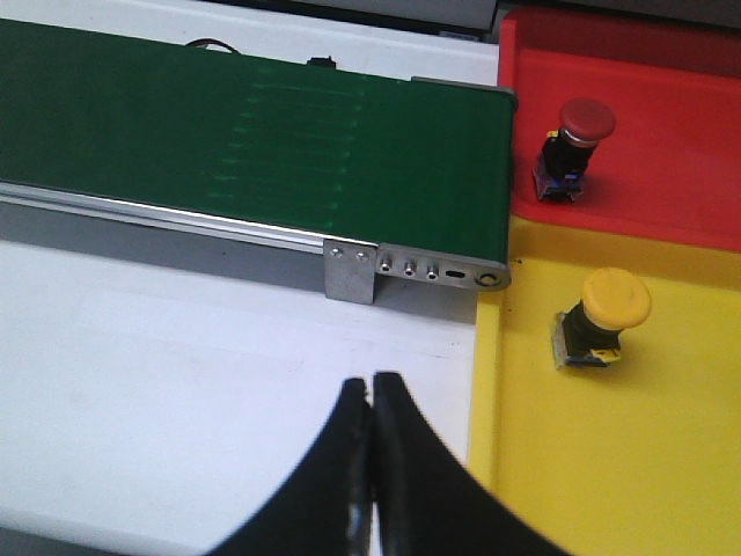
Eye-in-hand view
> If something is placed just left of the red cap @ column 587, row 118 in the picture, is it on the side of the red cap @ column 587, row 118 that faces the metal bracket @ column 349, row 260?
yes
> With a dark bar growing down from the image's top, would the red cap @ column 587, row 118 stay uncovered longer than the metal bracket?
no
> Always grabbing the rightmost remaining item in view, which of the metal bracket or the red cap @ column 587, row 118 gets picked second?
the metal bracket
